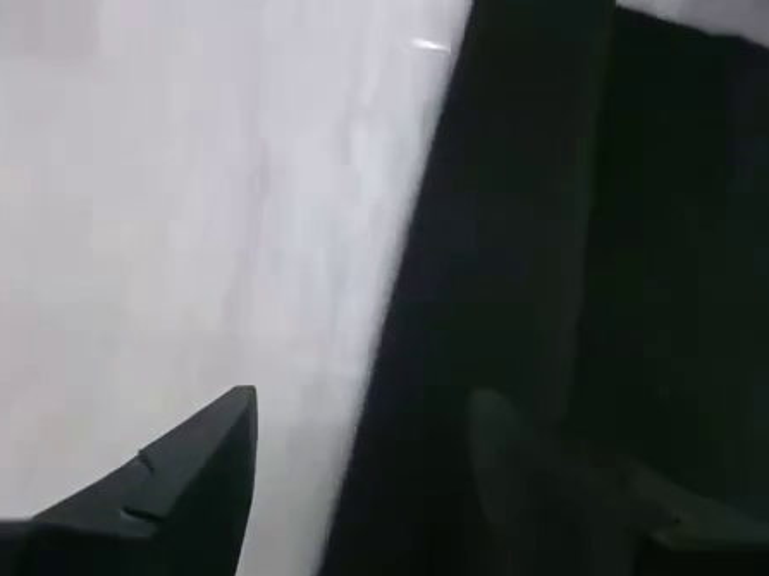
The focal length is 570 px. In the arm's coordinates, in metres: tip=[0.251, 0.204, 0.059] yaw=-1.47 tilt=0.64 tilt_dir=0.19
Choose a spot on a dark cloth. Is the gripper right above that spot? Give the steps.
Dark cloth: at (692, 258)
Where the gripper would land: (360, 432)
Gap right in the image ≈ 0.113 m
Gap up in the image ≈ 0.058 m
Image right, in the arm's axes = (cos(yaw), sin(yaw)) = (cos(-1.47), sin(-1.47)) = (0.101, -0.995)
Image up, in the arm's axes = (-sin(yaw), cos(yaw)) = (0.995, 0.101)
Move = gap right × image right + gap up × image up = 0.113 × (0.101, -0.995) + 0.058 × (0.995, 0.101) = (0.069, -0.107) m
New position = tip + move = (0.251, 0.204) + (0.069, -0.107) = (0.320, 0.097) m
Distance to move = √(0.069² + (-0.107)²) = 0.127 m
Lined up (within 0.02 m)? 0.127 ≥ 0.02, so no
